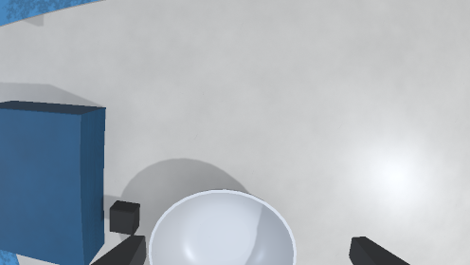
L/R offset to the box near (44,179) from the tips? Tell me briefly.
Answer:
Close to 194 mm to the left.
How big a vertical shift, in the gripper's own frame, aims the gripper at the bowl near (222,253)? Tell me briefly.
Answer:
Estimate: 146 mm down.
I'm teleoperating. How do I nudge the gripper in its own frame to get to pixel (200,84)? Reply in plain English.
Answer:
Should be 36 mm to the left, 51 mm up and 255 mm forward.
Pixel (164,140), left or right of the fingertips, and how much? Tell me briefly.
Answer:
From here, 76 mm to the left.
